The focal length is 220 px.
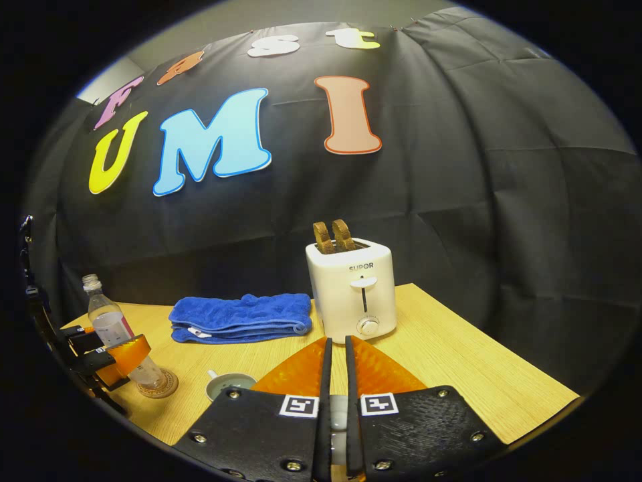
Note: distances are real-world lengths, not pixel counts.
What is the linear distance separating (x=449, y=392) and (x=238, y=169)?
56.3cm

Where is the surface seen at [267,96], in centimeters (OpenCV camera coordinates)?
(-16.2, -46.7, 46.8)

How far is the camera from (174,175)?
0.458 meters

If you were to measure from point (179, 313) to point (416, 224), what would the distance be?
2.169 feet

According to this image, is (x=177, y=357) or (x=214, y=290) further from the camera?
(x=214, y=290)

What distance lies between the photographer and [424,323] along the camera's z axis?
0.329m

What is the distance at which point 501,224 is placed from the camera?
366 millimetres

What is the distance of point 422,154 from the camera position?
51.8 centimetres

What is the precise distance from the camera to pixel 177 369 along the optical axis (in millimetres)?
234

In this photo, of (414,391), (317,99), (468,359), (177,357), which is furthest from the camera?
(317,99)

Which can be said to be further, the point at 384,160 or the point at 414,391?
the point at 384,160

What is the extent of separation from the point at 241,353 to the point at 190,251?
336mm

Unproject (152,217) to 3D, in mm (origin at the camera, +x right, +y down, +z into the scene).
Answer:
(-477, -77, 465)

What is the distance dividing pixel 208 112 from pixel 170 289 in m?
0.595

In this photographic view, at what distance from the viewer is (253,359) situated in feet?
0.949

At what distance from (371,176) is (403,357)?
0.481 meters

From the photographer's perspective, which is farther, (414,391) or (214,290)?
(214,290)

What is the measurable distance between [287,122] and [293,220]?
300mm

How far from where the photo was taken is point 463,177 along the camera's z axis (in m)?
0.441

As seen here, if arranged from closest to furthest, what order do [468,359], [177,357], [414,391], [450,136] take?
[414,391] → [468,359] → [177,357] → [450,136]

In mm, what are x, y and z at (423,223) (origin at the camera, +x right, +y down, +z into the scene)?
(280, -55, 537)

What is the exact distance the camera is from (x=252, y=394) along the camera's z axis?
6.2cm

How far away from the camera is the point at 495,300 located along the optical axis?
38.7 cm
